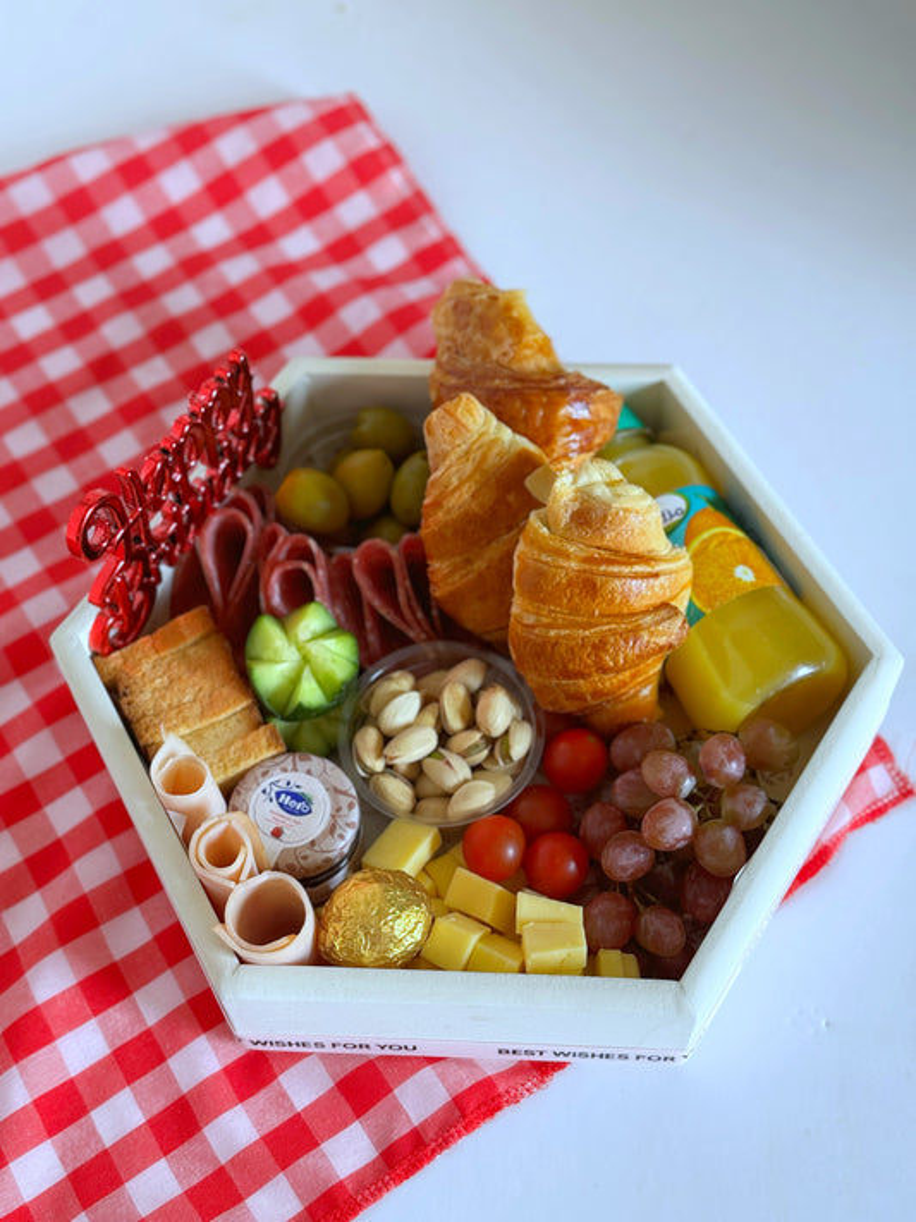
Input: Give your best guess for how wide the croissant at pixel [598, 600] is. (in cm)
Output: around 5 cm
Input: gripper aperture needed for the cucumber slice at pixel [301, 662]? (in cm)
Output: around 4 cm
Input: Quick check: width of the gold foil wrapped chocolate? (in cm)
Output: around 4 cm
Input: Give me the depth of the cucumber slice at pixel [301, 662]. (in cm)
Output: around 66 cm
Input: Of the folded salami slice at pixel [225, 564] and the gold foil wrapped chocolate, which lies nearer to the camera?
Output: the gold foil wrapped chocolate
Input: Can u tell how long the salami meat arrangement is
(in cm)
Output: around 10 cm
Input: how long is the croissant at pixel [598, 600]
(in cm)
Output: around 8 cm
